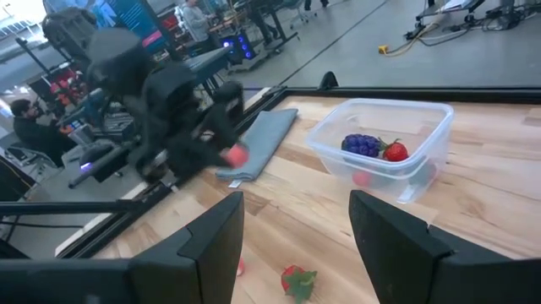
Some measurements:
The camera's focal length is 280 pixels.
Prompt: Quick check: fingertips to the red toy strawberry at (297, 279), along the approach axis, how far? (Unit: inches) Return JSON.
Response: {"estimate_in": 5.7}

